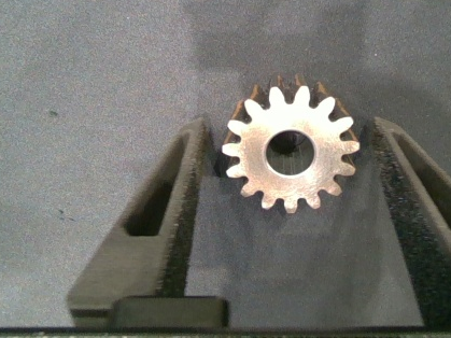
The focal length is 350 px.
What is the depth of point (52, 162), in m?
0.142
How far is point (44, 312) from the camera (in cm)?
17.1
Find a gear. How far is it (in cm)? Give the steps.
Location: (285, 117)
Endpoints: (281, 198), (302, 86)
Apparent size = √((302 - 281)² + (198 - 86)²) = 114 px
Actual size ≈ 3.7 cm
Distance from the camera = focal length × actual size / apparent size = 350 × 3.7 / 114 = 11.4 cm
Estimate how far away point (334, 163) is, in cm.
10.8
